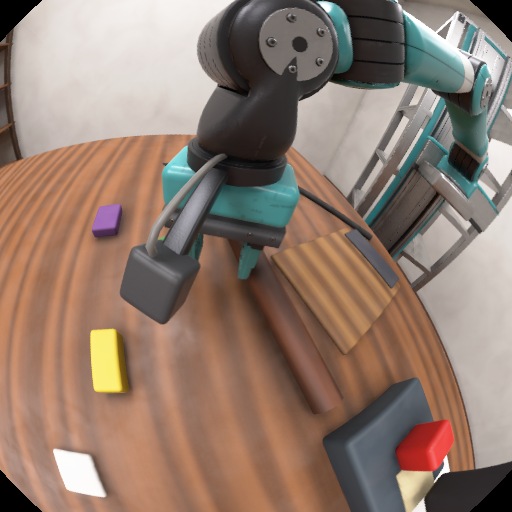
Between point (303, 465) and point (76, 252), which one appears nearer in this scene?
point (303, 465)

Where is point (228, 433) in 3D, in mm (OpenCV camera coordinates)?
(-25, 164, 133)

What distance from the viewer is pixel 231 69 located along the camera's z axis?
6.1 cm

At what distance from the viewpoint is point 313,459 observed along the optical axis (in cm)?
12.5

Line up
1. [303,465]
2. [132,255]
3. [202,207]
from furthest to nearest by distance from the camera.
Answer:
[303,465]
[202,207]
[132,255]

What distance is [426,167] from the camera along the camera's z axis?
1.283ft

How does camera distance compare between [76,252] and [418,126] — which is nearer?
[76,252]

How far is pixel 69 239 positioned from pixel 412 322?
59.0 centimetres

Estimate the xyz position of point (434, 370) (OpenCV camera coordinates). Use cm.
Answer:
(32.7, 21.0, 22.0)

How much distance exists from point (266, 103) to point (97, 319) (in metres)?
0.241

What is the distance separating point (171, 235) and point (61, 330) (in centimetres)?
20.9

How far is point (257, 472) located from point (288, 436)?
50 millimetres

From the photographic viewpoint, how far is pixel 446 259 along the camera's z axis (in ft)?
1.980

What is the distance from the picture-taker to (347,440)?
0.365 ft

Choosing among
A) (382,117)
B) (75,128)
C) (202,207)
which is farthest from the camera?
(382,117)

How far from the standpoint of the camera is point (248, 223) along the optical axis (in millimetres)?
144

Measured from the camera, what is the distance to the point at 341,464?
0.104 metres

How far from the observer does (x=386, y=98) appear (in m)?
1.480

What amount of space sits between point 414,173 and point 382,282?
47.3cm

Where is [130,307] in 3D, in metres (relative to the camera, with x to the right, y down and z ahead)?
(-0.137, 0.056, 0.185)

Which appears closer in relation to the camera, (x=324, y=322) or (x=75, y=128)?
(x=324, y=322)

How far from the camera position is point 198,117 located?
1.603m

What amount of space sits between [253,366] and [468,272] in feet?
6.889
